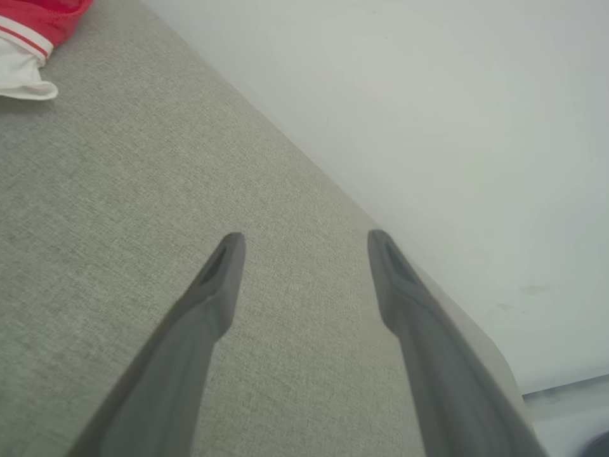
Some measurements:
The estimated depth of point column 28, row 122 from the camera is 18.8 cm.
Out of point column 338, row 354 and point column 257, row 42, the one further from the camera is point column 257, row 42.
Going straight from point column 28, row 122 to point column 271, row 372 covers 22.2 cm.
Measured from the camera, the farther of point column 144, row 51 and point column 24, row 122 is point column 144, row 51.
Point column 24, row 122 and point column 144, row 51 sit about 16.3 cm from each other.
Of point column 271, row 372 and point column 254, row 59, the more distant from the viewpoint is point column 254, row 59.
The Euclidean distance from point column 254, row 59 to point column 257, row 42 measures 2.8 cm.
